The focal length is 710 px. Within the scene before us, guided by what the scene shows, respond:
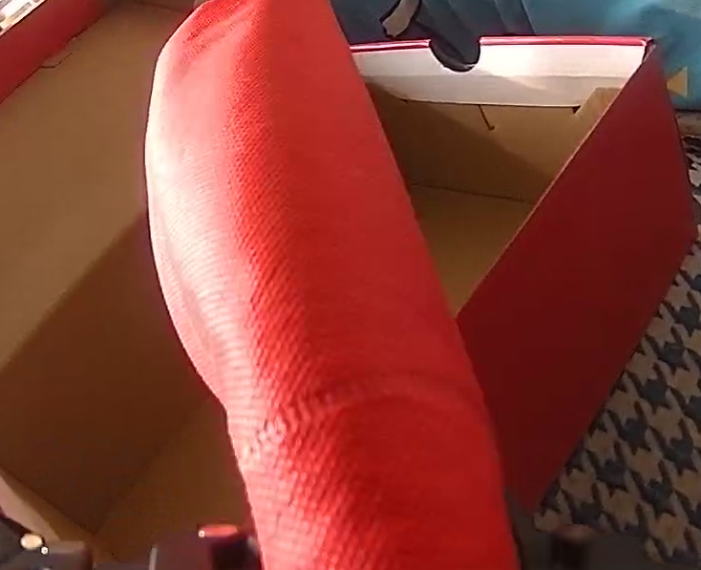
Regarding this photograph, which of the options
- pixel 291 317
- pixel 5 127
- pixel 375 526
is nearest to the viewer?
pixel 375 526

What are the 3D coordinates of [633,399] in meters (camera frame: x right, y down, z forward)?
(0.130, 0.052, 0.307)

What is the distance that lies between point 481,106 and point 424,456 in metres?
0.312

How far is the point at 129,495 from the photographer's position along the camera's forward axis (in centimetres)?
39.0

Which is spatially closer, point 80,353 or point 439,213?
point 80,353

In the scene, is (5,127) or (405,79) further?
(5,127)

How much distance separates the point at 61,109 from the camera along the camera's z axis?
460 millimetres

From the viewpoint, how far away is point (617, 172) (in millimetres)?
275

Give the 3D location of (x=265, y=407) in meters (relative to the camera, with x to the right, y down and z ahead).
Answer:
(-0.012, 0.018, 0.102)

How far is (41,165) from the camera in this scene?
1.382ft

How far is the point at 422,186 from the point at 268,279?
35.9 centimetres

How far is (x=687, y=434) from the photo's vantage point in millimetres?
280

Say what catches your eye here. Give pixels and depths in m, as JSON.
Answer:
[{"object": "bag", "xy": [324, 307], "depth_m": 0.108}, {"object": "open shoe box", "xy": [582, 288], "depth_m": 0.273}]

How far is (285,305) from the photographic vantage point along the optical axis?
0.110 m

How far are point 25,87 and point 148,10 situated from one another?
0.115 m

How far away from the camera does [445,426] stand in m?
0.097

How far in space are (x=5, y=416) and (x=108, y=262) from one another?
9.8 centimetres

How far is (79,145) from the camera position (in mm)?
420
